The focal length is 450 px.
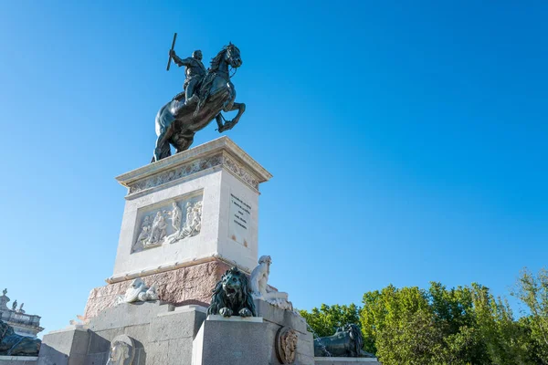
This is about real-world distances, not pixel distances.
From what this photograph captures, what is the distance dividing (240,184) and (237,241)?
1345 millimetres

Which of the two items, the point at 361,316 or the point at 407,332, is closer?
the point at 407,332

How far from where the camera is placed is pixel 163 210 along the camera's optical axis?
9.61m

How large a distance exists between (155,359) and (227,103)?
6.22m

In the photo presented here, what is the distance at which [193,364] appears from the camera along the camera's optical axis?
236 inches

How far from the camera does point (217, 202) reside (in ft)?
28.7

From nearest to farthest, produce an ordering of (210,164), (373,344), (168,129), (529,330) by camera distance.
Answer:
(210,164), (168,129), (529,330), (373,344)

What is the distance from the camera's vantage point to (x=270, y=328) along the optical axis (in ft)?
22.9

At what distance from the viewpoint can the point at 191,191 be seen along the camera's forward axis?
30.7ft

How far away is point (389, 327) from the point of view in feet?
105

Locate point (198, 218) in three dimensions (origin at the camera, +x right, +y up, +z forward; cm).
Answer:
(-148, -71, 889)

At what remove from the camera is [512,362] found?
2745 cm

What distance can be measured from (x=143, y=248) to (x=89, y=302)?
58.8 inches

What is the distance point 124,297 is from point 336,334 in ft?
13.8

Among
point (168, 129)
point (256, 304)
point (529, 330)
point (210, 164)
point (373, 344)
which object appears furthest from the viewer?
point (373, 344)

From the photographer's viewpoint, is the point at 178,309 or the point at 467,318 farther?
the point at 467,318

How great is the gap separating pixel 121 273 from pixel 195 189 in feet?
7.54

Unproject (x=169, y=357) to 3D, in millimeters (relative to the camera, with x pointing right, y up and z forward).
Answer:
(-1540, -2575, 6656)

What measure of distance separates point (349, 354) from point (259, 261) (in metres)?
2.73

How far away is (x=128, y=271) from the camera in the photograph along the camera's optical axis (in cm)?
916

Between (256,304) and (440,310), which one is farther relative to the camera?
(440,310)

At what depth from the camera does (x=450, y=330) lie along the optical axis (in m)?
32.4

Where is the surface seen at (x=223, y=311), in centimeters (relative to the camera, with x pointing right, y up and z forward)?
(-68, -173, 605)
